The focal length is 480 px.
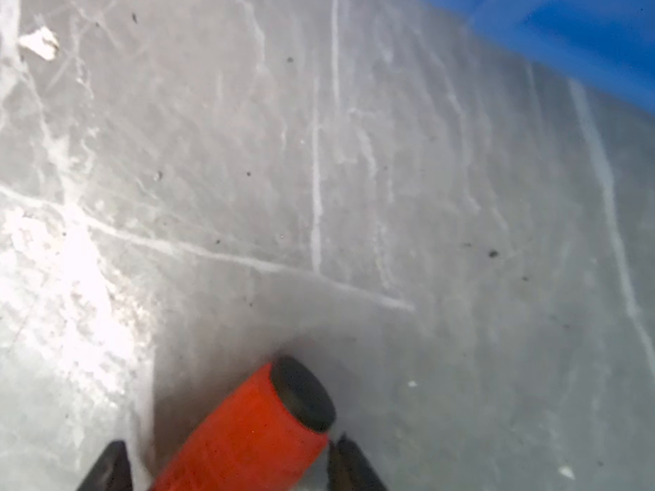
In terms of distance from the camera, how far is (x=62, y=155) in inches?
3.52

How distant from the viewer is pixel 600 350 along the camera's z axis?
112mm

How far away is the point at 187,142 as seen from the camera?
9.2 cm

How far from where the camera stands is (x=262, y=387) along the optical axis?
0.297ft

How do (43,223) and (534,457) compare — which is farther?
(534,457)

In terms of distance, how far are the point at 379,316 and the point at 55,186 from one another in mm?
72

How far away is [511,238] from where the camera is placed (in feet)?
0.346

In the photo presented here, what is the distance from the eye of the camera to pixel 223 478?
0.088 metres

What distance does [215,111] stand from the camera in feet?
0.302

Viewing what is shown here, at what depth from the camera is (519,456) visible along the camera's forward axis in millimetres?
115

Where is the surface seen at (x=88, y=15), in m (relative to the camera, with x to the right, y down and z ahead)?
(-0.048, -0.043, 0.085)

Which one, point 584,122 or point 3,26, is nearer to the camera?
point 3,26

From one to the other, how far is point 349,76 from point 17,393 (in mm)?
95

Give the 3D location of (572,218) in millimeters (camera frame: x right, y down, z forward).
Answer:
(47, -6, 106)

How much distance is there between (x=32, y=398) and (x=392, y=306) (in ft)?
0.261

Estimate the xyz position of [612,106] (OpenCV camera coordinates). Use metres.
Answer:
(0.053, -0.026, 0.103)

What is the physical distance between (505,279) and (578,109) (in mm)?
34

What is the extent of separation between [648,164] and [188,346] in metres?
0.098

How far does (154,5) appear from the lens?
8.7 cm

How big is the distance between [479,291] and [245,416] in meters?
0.053
